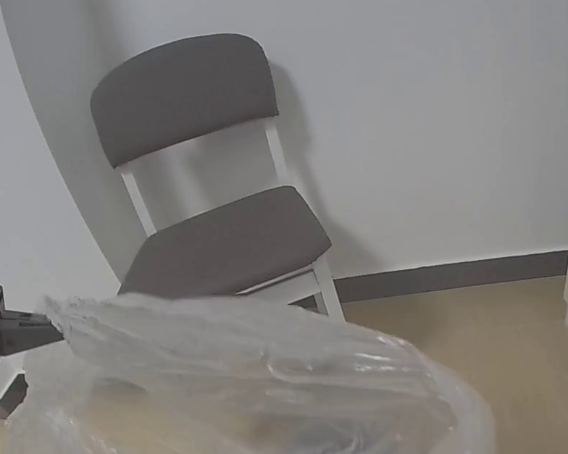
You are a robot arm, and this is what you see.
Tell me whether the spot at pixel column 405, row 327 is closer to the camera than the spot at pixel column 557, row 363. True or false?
false
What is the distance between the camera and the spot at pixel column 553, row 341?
0.725 m
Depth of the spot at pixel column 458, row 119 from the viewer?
0.832 m
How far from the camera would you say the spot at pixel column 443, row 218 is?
0.956 m
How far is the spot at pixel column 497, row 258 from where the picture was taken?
0.960 m
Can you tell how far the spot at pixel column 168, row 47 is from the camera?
0.804 m
